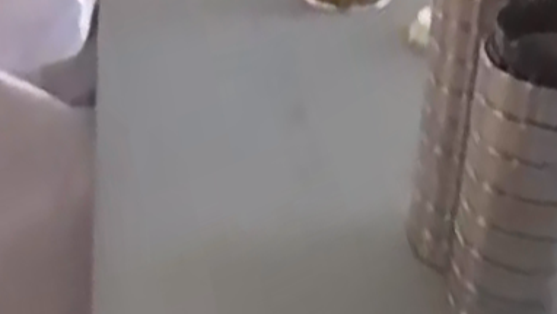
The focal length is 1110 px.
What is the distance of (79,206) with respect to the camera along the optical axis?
0.827 m

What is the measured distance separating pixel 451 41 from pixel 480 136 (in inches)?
3.17

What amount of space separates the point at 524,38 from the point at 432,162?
0.473ft

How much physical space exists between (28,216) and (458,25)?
0.393m

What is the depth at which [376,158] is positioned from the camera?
98.1 cm

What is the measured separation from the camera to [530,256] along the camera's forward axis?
520 millimetres

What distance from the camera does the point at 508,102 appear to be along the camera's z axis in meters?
0.494

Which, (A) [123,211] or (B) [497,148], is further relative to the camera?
(A) [123,211]

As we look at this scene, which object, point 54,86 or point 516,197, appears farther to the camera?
point 54,86

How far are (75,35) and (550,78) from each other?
474mm

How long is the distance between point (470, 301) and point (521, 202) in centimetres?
7.1

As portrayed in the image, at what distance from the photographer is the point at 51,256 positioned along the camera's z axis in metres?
0.838

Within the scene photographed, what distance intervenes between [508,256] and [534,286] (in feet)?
0.065

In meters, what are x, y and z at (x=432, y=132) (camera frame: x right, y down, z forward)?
(0.086, -0.014, 0.614)

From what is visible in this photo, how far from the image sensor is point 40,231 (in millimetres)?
831

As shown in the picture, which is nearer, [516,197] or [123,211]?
[516,197]

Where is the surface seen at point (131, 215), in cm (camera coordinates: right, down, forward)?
(-10.9, 4.3, 83.5)

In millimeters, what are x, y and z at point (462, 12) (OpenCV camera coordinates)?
(95, -74, 561)

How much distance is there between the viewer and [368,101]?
95.3 centimetres

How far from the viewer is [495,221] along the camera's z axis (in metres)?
0.519

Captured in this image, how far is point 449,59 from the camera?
57.9 centimetres
